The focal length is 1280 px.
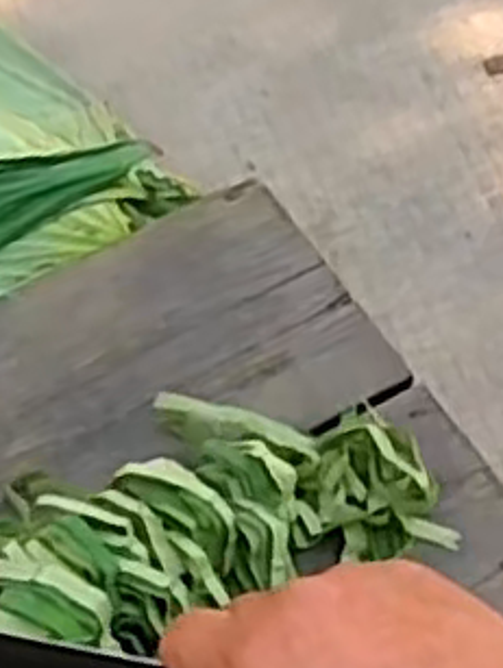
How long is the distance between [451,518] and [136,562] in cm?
13.6

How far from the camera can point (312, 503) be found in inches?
20.38

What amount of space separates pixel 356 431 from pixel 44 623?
5.97 inches

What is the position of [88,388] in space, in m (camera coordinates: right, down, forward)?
(-0.072, 0.024, 0.561)

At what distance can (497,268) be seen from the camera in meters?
1.23

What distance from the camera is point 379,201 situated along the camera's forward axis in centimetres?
125.9

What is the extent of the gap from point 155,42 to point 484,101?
0.34 m

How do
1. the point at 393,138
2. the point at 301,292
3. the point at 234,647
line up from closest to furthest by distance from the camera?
the point at 234,647
the point at 301,292
the point at 393,138

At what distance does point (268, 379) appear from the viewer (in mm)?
568

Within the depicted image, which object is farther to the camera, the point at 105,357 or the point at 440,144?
the point at 440,144

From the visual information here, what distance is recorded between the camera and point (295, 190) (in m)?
1.26

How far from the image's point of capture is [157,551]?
1.613 ft

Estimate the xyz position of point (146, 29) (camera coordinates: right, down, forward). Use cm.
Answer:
(-11.0, -31.4, 138.9)

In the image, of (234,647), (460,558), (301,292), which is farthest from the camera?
(301,292)

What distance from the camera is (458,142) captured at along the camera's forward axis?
1.31 meters

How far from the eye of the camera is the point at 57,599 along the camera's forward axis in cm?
46.1

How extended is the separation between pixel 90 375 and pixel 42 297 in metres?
0.04

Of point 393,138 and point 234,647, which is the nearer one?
point 234,647

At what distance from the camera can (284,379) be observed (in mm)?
569

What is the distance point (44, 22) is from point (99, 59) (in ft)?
0.25

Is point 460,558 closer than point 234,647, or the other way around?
point 234,647

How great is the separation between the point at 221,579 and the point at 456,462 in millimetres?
120

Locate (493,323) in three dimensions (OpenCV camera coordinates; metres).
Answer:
(0.219, -0.008, 1.193)
